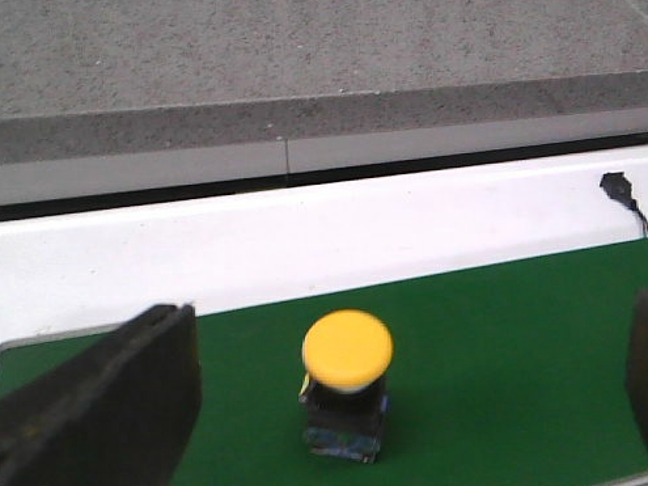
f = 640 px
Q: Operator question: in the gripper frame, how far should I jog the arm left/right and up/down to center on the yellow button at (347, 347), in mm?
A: To center the yellow button at (347, 347) on the tool axis, the gripper moves 27 mm to the left and 92 mm down.
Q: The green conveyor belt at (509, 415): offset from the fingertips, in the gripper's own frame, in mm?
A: Using the gripper's own axes, the move from the fingertips to the green conveyor belt at (509, 415) is 54 mm to the right, 157 mm down and 182 mm forward.
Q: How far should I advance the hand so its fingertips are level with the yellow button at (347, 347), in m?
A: 0.148 m.
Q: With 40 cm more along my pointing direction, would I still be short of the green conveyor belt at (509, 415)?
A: no
